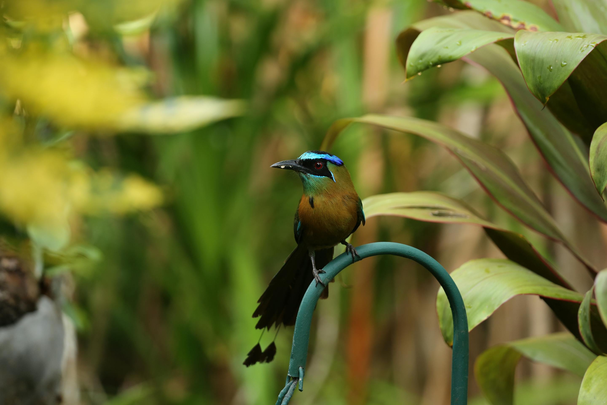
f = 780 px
From the camera's viewpoint, the closer of the motmot bird @ column 311, row 238 and the green leaf @ column 479, row 167 is the motmot bird.
The distance from the motmot bird @ column 311, row 238 to the green leaf @ column 479, row 167 is 10.9 in.
The motmot bird @ column 311, row 238 measures 3.0 in across.
